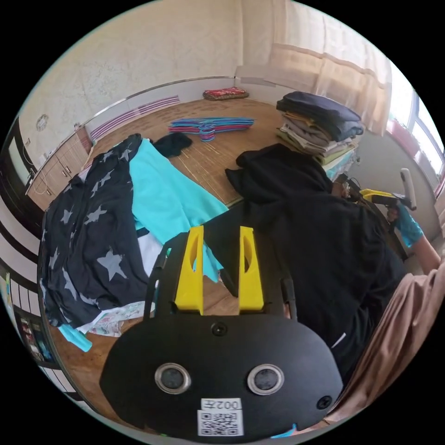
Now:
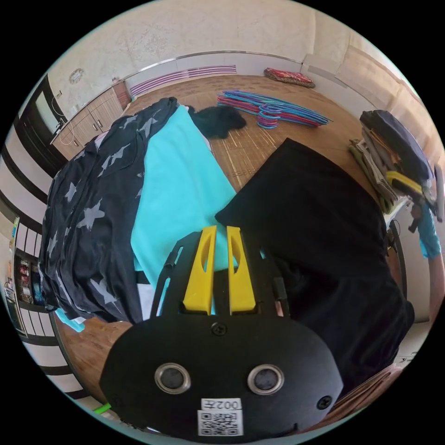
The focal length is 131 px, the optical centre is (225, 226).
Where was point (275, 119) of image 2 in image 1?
[211, 133]
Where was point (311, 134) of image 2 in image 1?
[245, 135]
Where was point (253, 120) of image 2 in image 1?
[197, 138]
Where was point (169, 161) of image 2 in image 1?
[147, 171]
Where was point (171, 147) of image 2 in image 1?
[146, 164]
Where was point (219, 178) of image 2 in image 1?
[180, 177]
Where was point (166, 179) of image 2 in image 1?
[147, 180]
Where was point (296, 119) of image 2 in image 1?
[230, 128]
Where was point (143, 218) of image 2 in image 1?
[138, 199]
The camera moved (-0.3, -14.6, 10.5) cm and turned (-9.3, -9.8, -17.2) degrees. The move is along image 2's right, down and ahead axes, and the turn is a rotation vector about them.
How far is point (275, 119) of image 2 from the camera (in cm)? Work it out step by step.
In image 1: (211, 133)
Lens distortion: too large to triangulate
Depth by eye ≈ 34.7 cm
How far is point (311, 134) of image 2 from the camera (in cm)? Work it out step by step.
In image 1: (245, 135)
Lens distortion: too large to triangulate
Depth by eye ≈ 39.2 cm
